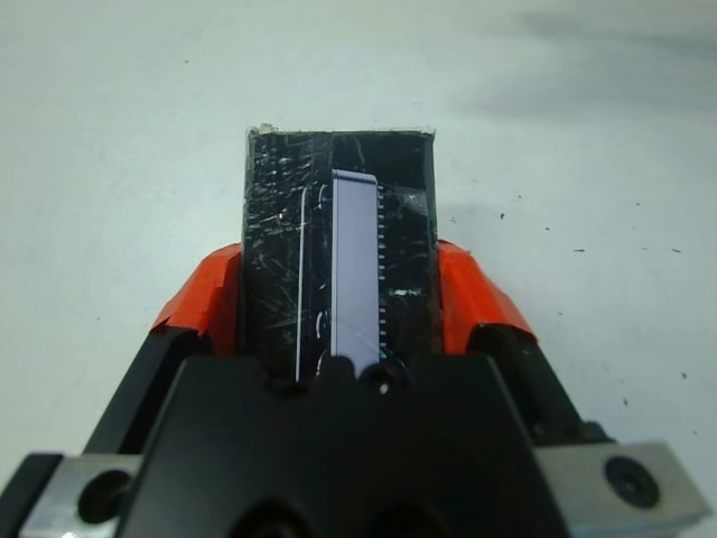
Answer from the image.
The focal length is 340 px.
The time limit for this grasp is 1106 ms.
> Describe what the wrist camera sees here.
A gripper with orange-red fingertips is on either side of a dark, scuffed rectangular object with a pale stripe down its face. The surface beneath is plain and whitish, with a few small dark specks scattered on it. A blurry shadow falls across the upper right.
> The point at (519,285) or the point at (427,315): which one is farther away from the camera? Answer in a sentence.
Of the point at (519,285) and the point at (427,315), the camera is farther from the point at (519,285).
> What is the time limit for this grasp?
The time limit for this grasp is 1106 ms.
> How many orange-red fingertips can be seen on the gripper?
Two.
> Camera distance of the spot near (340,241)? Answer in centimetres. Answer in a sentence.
Relative to the camera, the spot near (340,241) sits at a depth of 10.0 centimetres.
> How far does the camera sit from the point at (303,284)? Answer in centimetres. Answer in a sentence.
The point at (303,284) appears at a camera distance of 9.8 centimetres.
